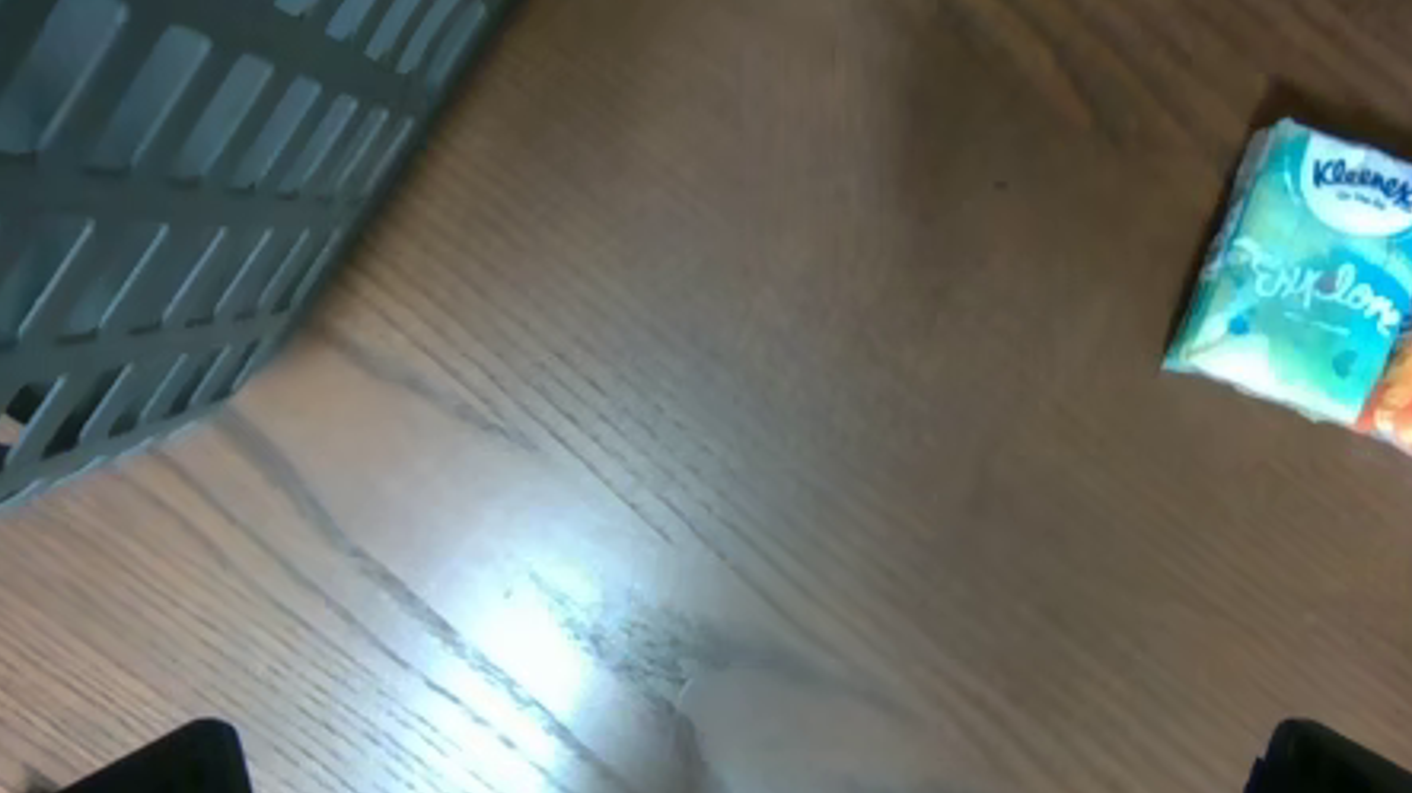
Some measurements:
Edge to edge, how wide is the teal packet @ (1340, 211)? Around 5.4 centimeters
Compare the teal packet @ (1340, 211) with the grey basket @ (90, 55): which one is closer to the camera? The grey basket
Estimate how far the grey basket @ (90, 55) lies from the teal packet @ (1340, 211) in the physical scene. Around 29.1 centimeters
